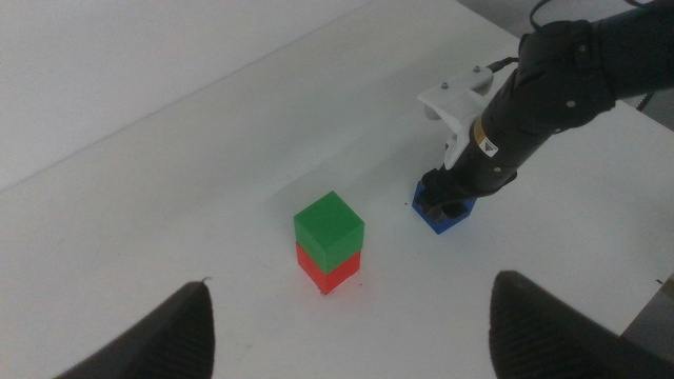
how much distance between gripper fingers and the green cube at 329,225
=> 33.8 cm
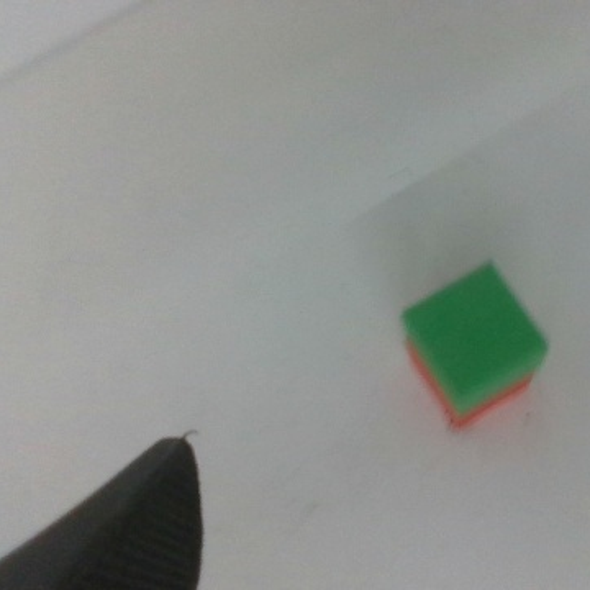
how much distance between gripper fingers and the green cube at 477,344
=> 21.4 cm
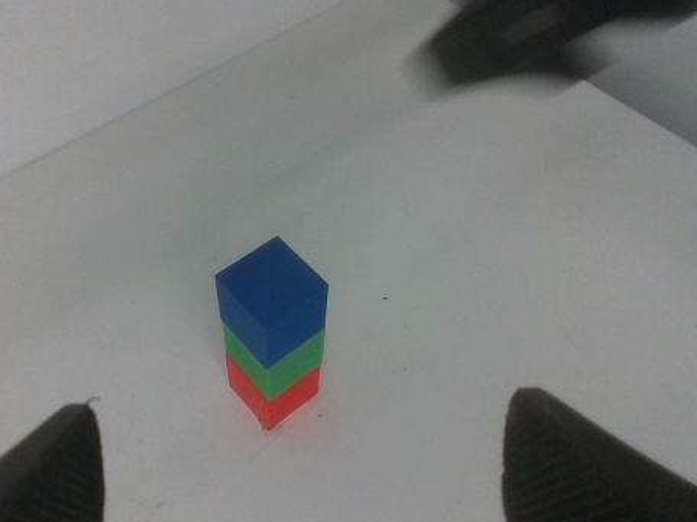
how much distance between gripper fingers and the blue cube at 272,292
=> 30.0 cm
